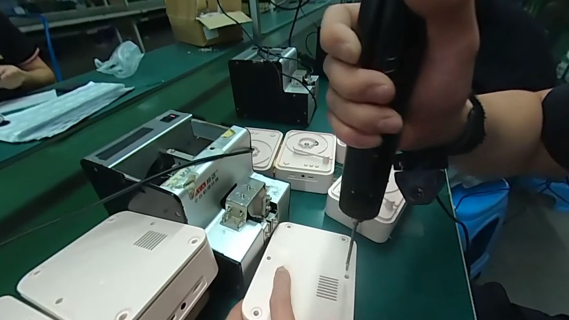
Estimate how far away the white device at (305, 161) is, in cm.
47.2
